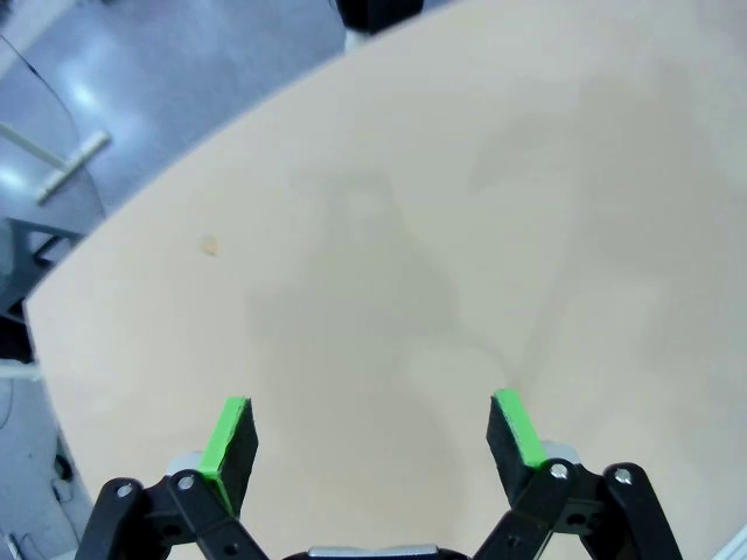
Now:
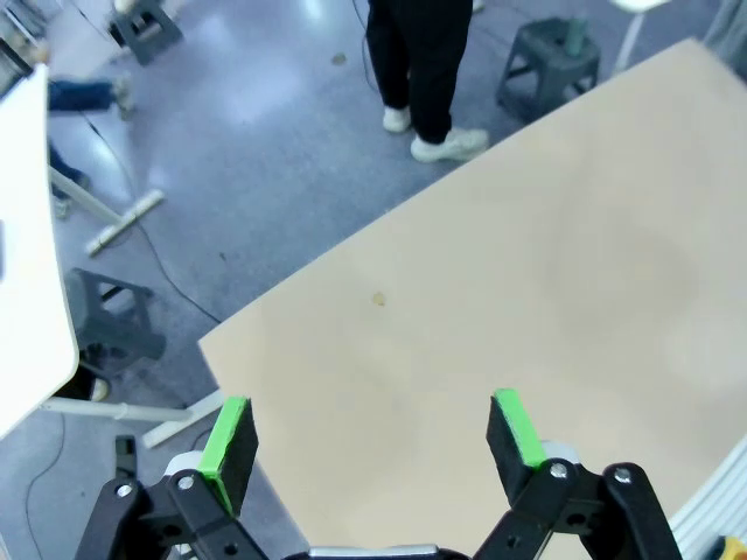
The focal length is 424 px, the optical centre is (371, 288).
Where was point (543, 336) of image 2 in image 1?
[466, 314]
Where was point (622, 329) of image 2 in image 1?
[609, 310]
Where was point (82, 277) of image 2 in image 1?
[12, 227]
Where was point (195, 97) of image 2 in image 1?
[151, 31]
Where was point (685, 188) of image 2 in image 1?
[712, 101]
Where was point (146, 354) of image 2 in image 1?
hidden
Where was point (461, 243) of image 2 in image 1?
[342, 156]
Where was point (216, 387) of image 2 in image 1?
hidden
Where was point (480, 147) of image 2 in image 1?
hidden
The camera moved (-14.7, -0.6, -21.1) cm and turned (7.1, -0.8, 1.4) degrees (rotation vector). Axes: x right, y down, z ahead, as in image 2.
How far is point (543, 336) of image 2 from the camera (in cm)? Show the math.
In image 1: (466, 314)
Lens distortion: too large to triangulate
Depth by eye ≈ 51.9 cm
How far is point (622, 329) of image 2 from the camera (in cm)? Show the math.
In image 1: (609, 310)
Lens distortion: too large to triangulate
Depth by eye ≈ 50.4 cm
